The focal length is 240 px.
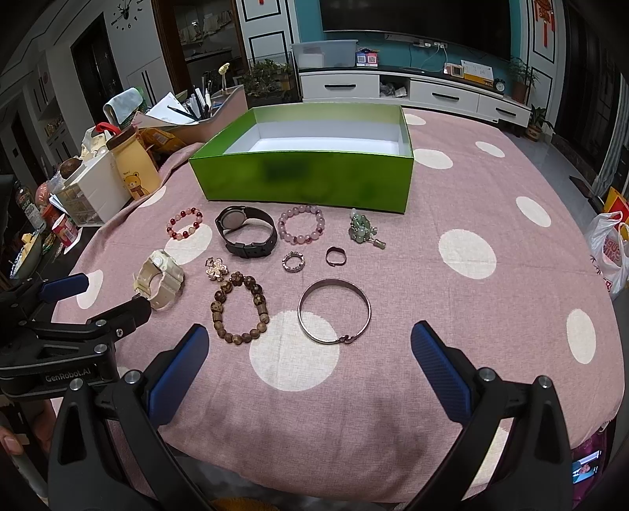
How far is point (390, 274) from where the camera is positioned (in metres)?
0.217

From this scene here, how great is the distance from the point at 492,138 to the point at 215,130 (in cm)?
65.4

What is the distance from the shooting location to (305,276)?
0.745ft

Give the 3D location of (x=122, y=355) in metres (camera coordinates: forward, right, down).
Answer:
(0.184, -0.201, 0.107)

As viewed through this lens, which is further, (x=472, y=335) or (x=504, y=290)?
(x=504, y=290)

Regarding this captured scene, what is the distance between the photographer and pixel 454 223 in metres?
0.249

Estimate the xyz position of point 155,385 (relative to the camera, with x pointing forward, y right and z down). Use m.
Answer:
(0.061, -0.053, 0.044)

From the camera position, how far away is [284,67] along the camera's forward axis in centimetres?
151.8

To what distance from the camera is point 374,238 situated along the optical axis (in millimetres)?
247

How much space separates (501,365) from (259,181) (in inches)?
12.68

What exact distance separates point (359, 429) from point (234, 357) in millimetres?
114

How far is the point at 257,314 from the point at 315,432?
0.112m

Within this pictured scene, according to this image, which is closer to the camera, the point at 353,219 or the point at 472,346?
the point at 472,346

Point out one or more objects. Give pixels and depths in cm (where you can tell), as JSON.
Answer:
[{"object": "green box", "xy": [306, 185], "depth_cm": 27.0}, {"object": "tabletop", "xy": [511, 298], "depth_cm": 17.8}, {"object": "wooden bead bracelet", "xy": [239, 306]}, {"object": "small rings", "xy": [302, 263]}, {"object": "metal bangle", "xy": [334, 311]}, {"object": "black watch", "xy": [246, 231], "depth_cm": 27.7}]

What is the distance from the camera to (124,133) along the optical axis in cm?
28.4

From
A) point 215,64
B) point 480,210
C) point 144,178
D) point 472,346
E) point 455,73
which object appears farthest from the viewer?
point 215,64

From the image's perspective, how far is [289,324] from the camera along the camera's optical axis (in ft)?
0.646

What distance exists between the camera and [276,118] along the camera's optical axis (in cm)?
40.2
